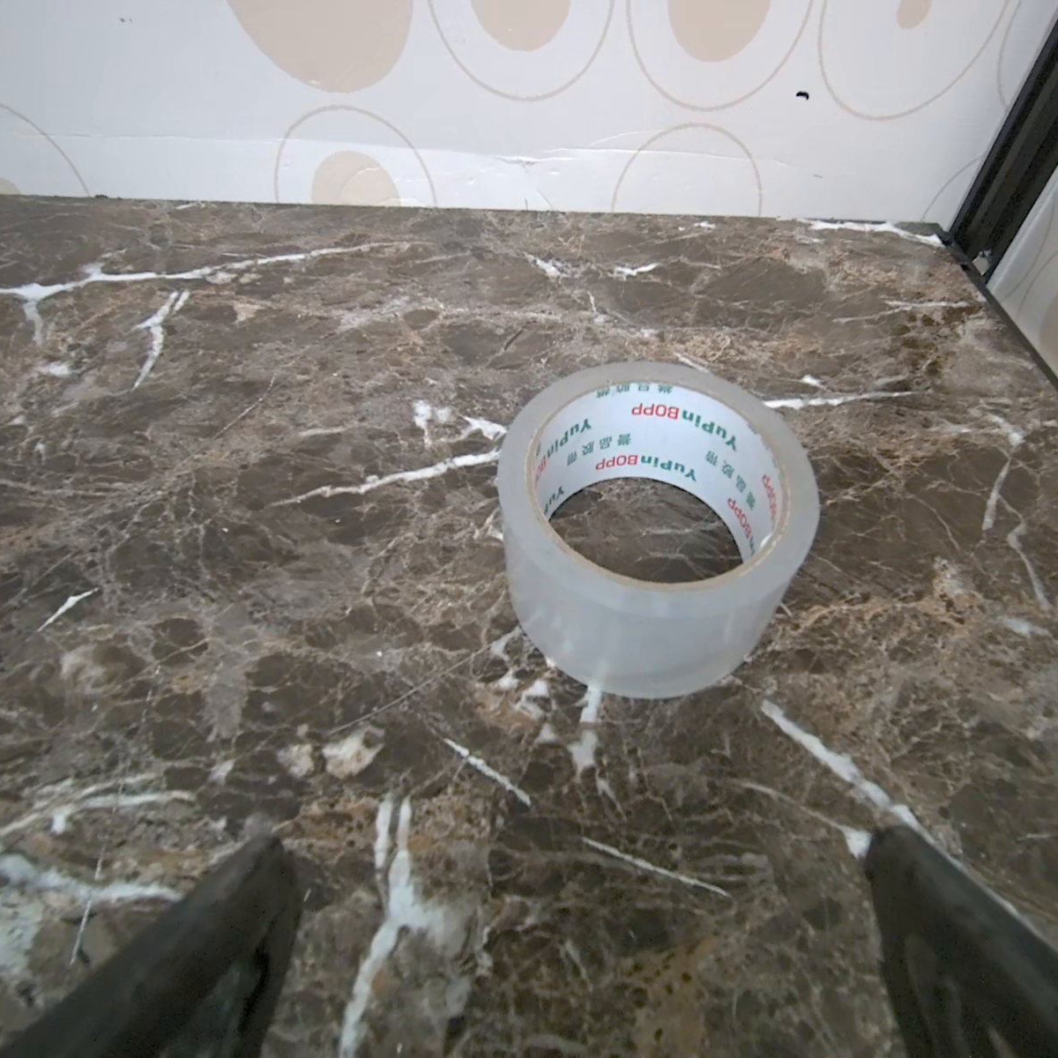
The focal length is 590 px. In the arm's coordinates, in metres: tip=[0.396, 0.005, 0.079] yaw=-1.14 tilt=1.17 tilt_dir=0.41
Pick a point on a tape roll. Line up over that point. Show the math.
Tape roll: pixel (626, 420)
Spot straight below the gripper: (566, 933)
Error right in the picture: about 0.020 m
Error up in the picture: about 0.139 m
Picture right, in the arm's axes = (cos(yaw), sin(yaw)) = (cos(-1.14), sin(-1.14)) = (0.418, -0.909)
Picture up, in the arm's axes = (-sin(yaw), cos(yaw)) = (0.909, 0.418)
Move = error right * picture right + error up * picture up = 0.020 * (0.418, -0.909) + 0.139 * (0.909, 0.418) = (0.135, 0.040) m
Goal = tip + move = (0.396, 0.005) + (0.135, 0.040) = (0.531, 0.045) m
Length of the move = sqrt(0.135^2 + 0.040^2) = 0.141 m
Lined up to begin with (within 0.02 m)? 0.141 >= 0.02, so no
